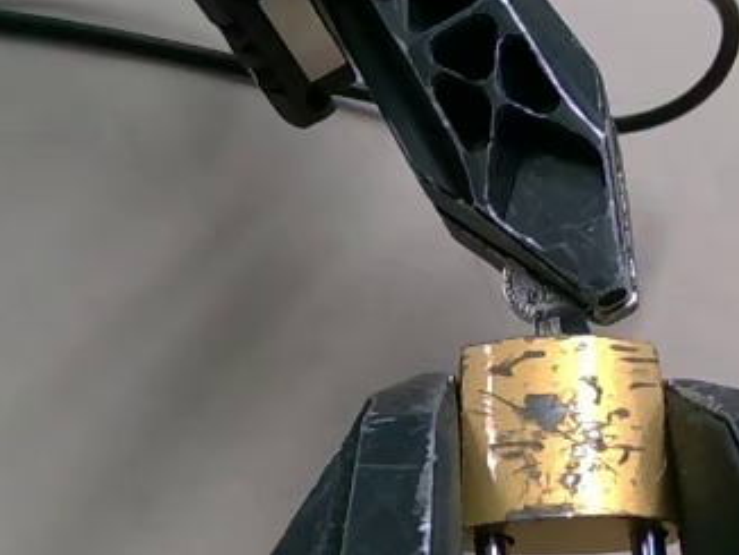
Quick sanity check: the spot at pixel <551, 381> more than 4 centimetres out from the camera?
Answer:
yep
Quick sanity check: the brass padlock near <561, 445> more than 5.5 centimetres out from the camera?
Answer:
yep
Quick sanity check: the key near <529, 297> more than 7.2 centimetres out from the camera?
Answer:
yep
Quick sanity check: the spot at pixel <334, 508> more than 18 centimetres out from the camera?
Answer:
nope
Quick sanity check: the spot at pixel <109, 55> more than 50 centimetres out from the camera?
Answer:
nope
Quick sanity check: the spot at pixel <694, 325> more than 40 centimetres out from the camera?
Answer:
nope
